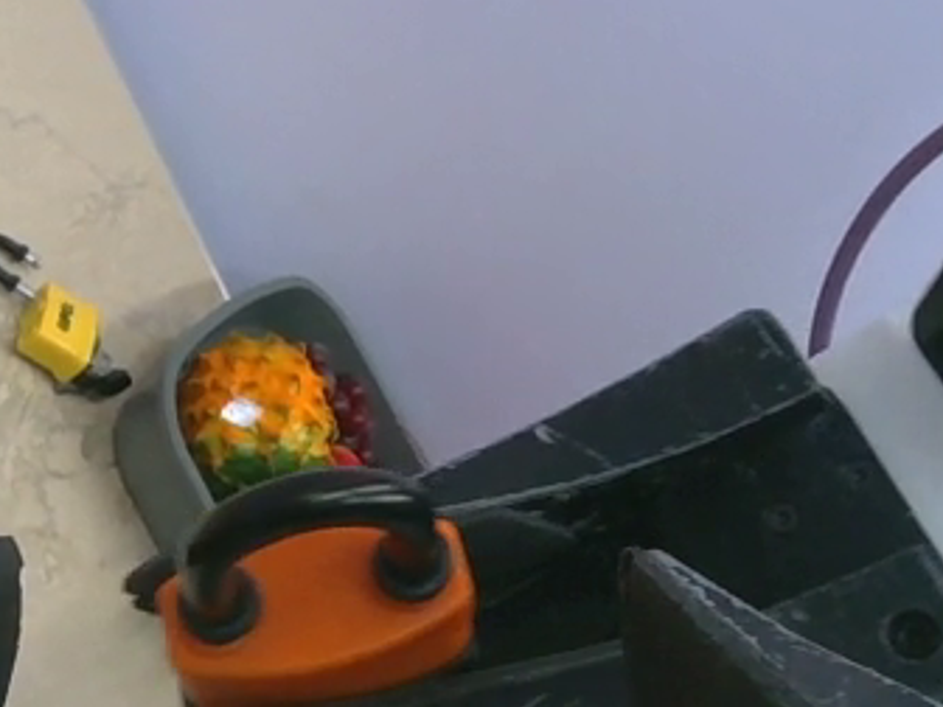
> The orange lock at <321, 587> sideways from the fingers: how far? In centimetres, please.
0.1 centimeters to the right
